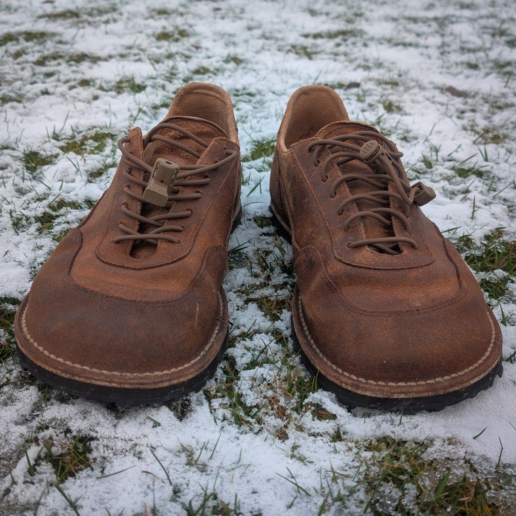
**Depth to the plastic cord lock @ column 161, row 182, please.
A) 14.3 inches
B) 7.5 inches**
A

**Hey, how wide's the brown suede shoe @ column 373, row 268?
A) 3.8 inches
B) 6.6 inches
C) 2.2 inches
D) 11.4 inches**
A

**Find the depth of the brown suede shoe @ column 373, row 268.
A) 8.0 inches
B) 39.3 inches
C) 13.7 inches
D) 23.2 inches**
C

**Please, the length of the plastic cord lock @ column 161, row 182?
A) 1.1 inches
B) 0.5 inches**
A

